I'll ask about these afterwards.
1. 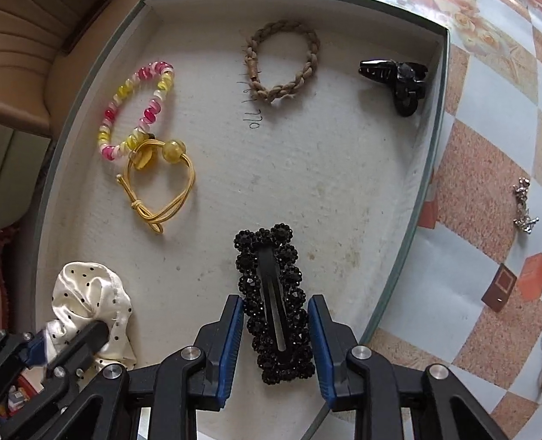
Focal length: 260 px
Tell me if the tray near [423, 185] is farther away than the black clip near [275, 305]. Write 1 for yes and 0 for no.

0

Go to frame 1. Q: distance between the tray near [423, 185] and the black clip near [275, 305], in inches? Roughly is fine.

3 inches

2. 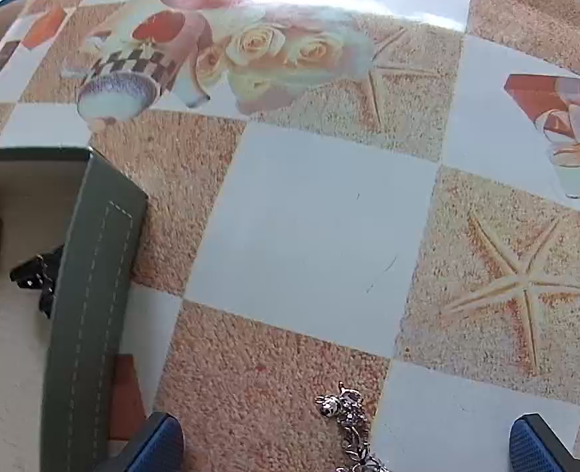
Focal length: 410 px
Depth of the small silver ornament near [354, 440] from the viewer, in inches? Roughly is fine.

4 inches

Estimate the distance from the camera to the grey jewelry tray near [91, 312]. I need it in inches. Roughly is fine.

4 inches

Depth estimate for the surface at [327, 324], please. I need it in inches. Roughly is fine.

5 inches

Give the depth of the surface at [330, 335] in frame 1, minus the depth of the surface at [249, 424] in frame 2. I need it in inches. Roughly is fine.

-1 inch

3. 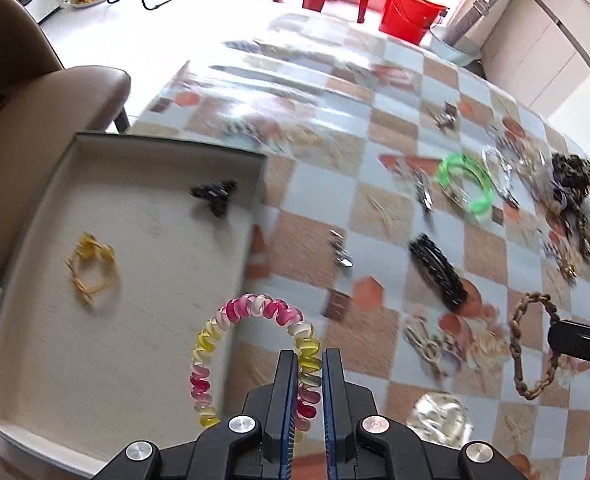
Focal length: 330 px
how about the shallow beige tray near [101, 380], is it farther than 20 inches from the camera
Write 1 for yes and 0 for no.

0

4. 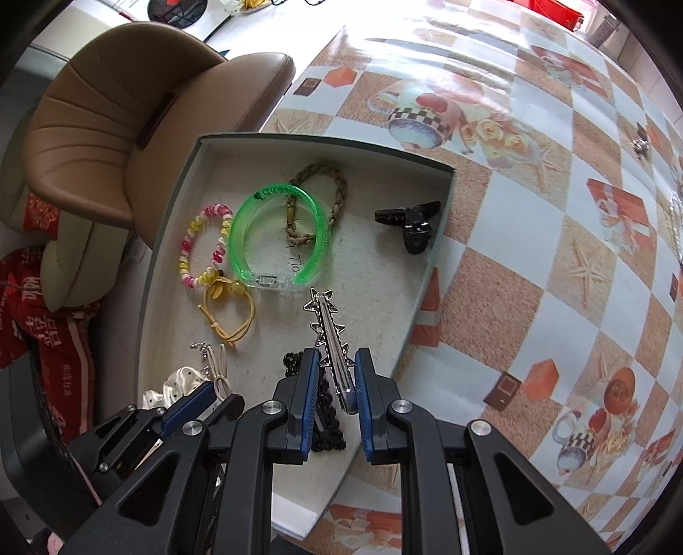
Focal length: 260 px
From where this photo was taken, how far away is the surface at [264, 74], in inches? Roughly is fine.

14 inches

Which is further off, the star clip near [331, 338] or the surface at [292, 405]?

the star clip near [331, 338]

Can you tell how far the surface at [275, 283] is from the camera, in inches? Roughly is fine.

7 inches

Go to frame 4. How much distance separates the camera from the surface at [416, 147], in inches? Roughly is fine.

7 inches

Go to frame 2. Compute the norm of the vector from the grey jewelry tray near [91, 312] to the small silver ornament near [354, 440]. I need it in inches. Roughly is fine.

3 inches

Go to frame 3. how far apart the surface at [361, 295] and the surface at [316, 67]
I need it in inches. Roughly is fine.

13 inches

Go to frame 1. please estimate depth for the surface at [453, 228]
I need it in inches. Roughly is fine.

5 inches

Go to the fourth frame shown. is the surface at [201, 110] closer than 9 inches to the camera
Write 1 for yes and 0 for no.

0

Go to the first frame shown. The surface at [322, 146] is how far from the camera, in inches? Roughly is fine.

5 inches

